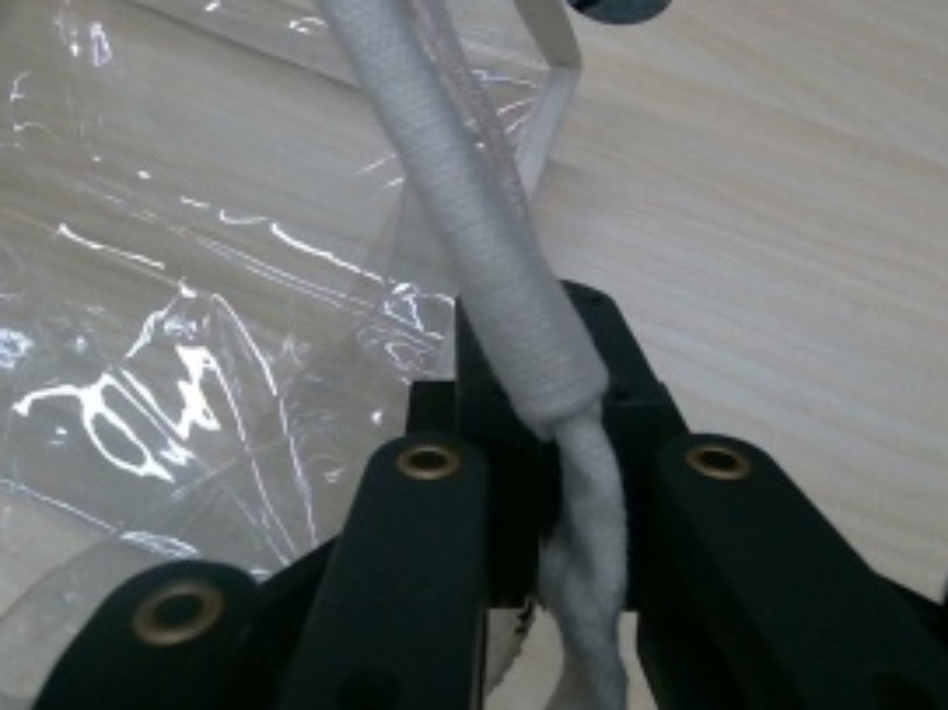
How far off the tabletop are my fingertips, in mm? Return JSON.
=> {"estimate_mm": 142}
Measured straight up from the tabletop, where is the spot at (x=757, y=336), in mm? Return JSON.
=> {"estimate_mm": 0}
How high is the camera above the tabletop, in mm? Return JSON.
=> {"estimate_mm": 249}
